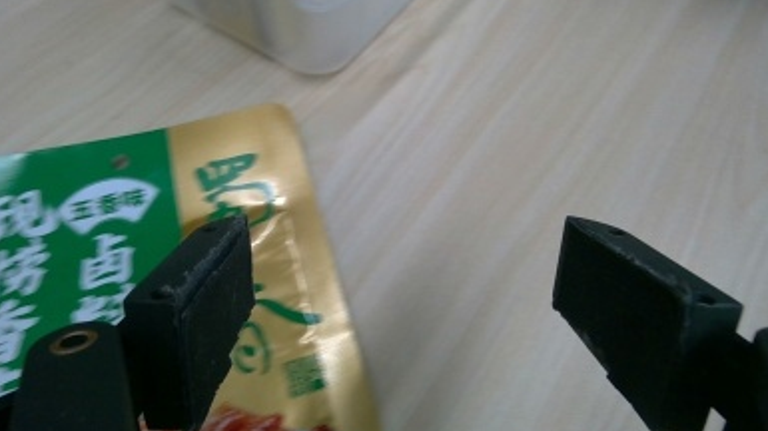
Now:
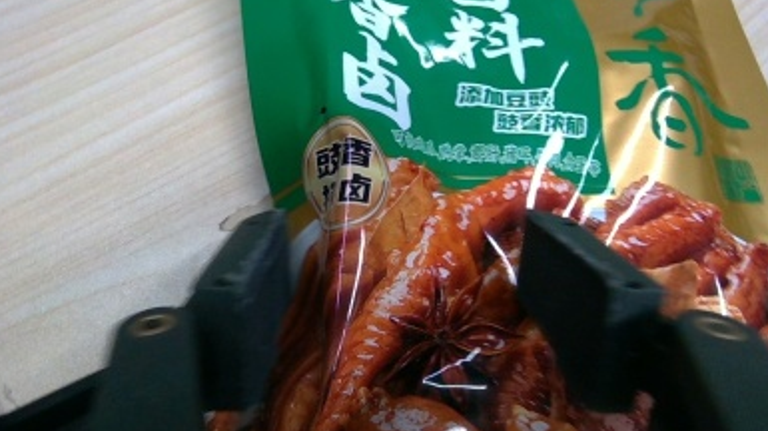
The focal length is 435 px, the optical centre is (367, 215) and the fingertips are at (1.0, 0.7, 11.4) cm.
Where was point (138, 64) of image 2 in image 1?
out of view
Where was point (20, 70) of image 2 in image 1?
out of view
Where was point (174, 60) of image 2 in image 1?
out of view
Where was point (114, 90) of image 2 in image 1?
out of view
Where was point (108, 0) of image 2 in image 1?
out of view
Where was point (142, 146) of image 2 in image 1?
out of view
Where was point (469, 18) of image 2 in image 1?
[93, 302]
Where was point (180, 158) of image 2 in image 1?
out of view
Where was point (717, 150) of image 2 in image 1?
[290, 355]
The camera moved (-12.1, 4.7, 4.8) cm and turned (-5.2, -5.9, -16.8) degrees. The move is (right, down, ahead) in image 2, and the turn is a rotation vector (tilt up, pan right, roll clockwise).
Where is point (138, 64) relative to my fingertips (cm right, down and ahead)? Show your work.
In image 1: out of view, so can't triangulate
Estimated depth: about 13.3 cm
Right of the camera = (x - centre x) * depth / focal length = (138 - 367) * 13.3 / 435 = -7.0 cm
Down from the camera = (y - centre y) * depth / focal length = (64 - 215) * 13.3 / 435 = -4.6 cm
From the fingertips = (right, down, depth) - fingertips = (-7.0, -4.6, 13.3) - (1.0, 0.7, 11.4) = (-8.0, -5.3, 1.9) cm
Between the fingers? no
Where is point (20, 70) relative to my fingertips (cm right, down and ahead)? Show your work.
In image 1: out of view, so can't triangulate
Estimated depth: about 13.1 cm
Right of the camera: about -10.6 cm
Down from the camera: about -4.4 cm
From the fingertips = (right, down, depth) - fingertips = (-10.6, -4.4, 13.1) - (1.0, 0.7, 11.4) = (-11.6, -5.1, 1.7) cm
Between the fingers? no
